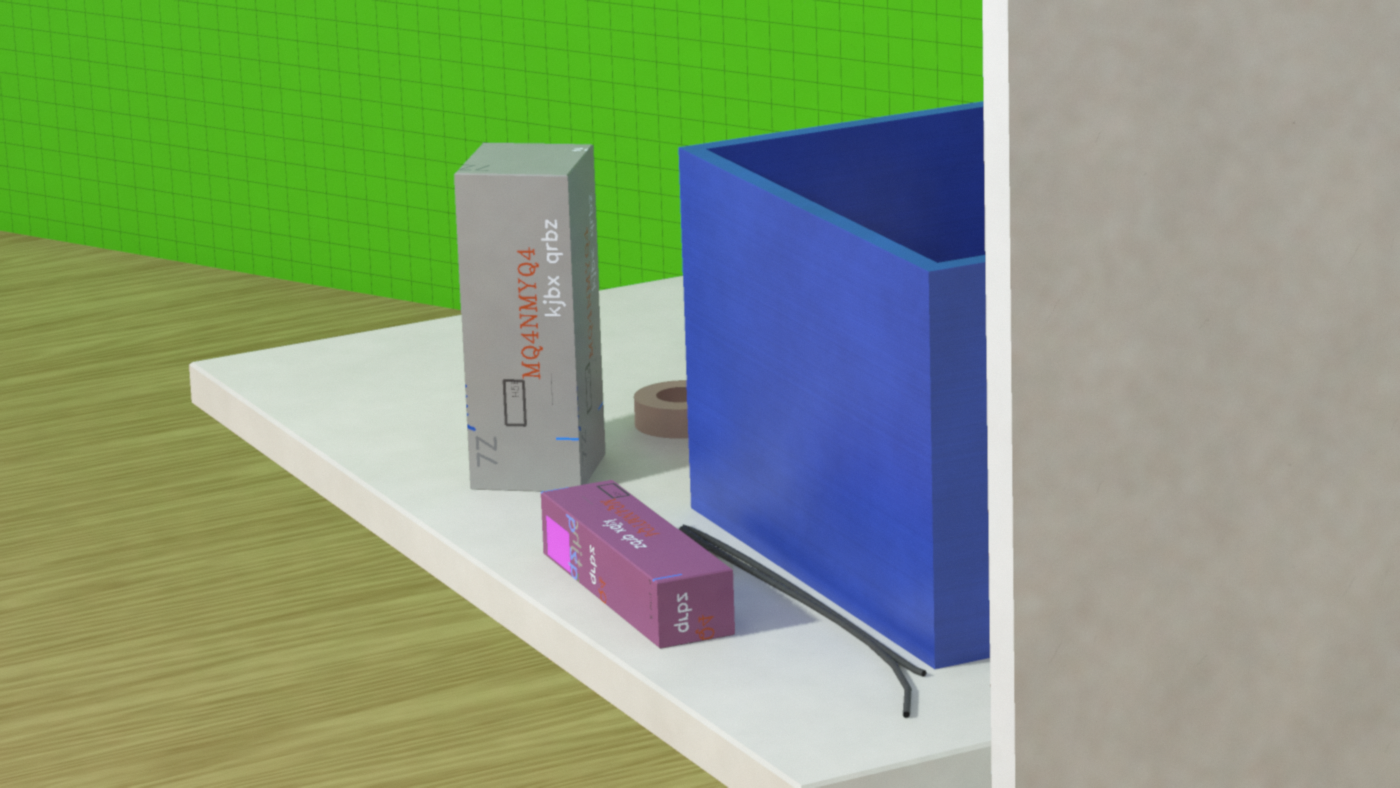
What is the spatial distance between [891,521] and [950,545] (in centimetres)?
4.7

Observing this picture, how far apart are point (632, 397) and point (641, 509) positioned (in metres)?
0.33

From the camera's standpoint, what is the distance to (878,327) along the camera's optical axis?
226.3 centimetres

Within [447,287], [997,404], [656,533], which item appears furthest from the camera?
[447,287]

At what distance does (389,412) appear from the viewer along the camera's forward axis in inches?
107.07

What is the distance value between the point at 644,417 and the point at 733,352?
232 millimetres

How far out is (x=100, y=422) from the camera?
17.142 feet

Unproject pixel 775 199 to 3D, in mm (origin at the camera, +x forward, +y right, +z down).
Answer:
(2353, 42, -107)

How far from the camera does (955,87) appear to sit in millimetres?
5098

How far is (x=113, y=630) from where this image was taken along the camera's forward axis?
4.54 meters

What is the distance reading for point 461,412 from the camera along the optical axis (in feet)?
8.91

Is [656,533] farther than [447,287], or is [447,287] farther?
[447,287]

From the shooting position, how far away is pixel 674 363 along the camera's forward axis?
280.0 centimetres

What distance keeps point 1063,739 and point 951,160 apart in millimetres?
683

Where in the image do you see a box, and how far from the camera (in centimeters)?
[530,316], 252.9 centimeters

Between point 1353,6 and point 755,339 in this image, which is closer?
point 1353,6

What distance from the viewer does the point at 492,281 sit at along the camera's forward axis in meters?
2.53

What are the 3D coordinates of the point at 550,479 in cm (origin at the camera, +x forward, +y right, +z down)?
(255.9, -8.9, 5.1)
